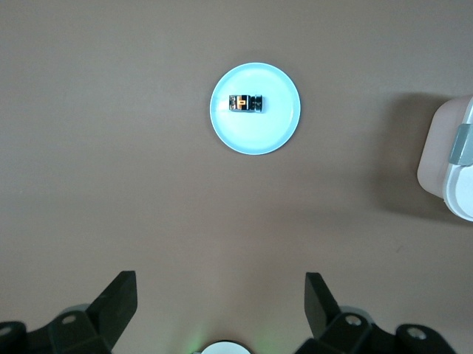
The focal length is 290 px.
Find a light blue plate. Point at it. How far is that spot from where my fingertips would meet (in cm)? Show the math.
Where the fingertips would meet: at (220, 288), depth ≈ 16.4 cm
Light blue plate: at (252, 133), depth ≈ 60.7 cm
Forward = object depth − fingertip depth = 60.7 − 16.4 = 44.3 cm
Right of the fingertips ≈ 3.9 cm
Down from the fingertips ≈ -16.2 cm
Straight-line distance = √(forward² + right² + down²) = √(44.3² + 3.9² + (-16.2)²) = 47.3 cm
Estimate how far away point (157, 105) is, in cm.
61.3
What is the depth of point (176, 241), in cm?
66.8
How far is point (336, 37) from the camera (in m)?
0.57
